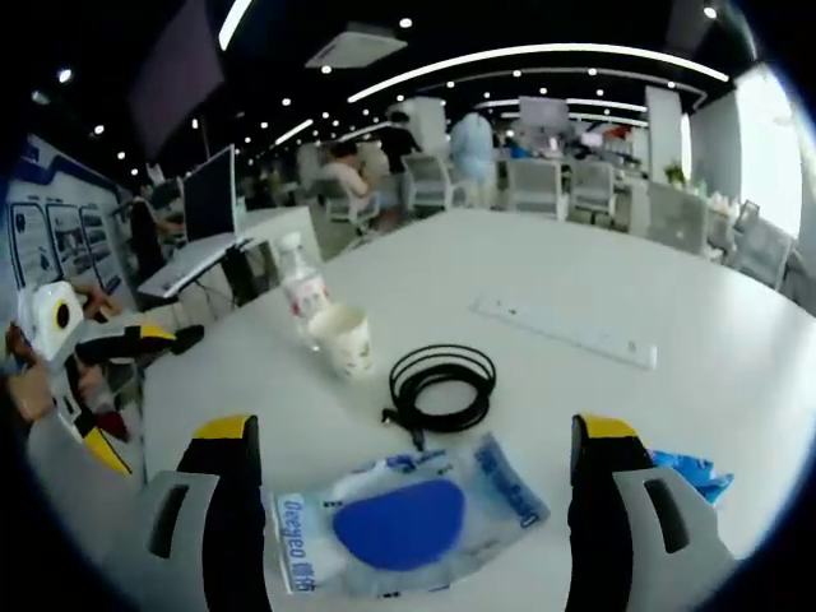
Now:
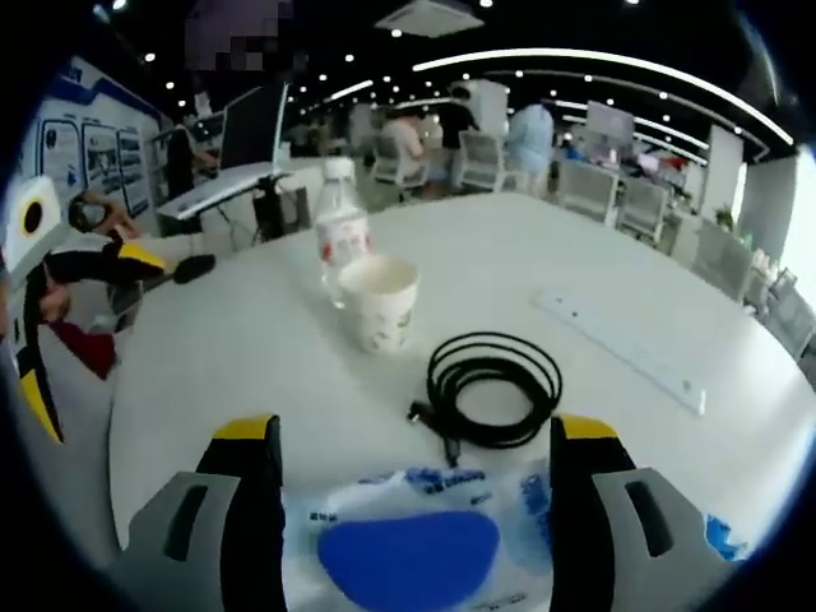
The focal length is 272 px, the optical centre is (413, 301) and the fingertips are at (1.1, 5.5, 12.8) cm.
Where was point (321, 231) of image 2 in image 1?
[288, 292]
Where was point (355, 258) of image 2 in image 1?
[318, 310]
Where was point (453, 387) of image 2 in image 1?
[412, 393]
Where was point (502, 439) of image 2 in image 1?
[457, 423]
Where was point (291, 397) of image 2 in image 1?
[290, 423]
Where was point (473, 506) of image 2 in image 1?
[440, 476]
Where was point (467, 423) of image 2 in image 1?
[426, 417]
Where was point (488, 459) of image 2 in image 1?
[447, 440]
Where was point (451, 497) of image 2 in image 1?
[423, 472]
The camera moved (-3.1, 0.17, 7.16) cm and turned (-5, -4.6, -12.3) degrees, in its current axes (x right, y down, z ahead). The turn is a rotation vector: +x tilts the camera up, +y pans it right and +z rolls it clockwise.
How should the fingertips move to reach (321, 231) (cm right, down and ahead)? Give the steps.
Match in image 1: (288, 292)
Lens distortion: too large to triangulate
Depth by eye ≈ 27.0 cm
Right of the camera ≈ -9.7 cm
Down from the camera ≈ -7.4 cm
Offset = (right, down, depth) − fingertips = (-9.7, -7.4, 27.0) − (1.1, 5.5, 12.8) = (-10.8, -12.9, 14.2) cm
Between the fingers? no
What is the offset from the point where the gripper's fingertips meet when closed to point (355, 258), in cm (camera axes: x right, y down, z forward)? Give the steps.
Match in image 1: (318, 310)
Lens distortion: too large to triangulate
Depth by eye ≈ 28.9 cm
Right of the camera ≈ -6.3 cm
Down from the camera ≈ -4.7 cm
Offset = (right, down, depth) − fingertips = (-6.3, -4.7, 28.9) − (1.1, 5.5, 12.8) = (-7.4, -10.2, 16.1) cm
Between the fingers? no
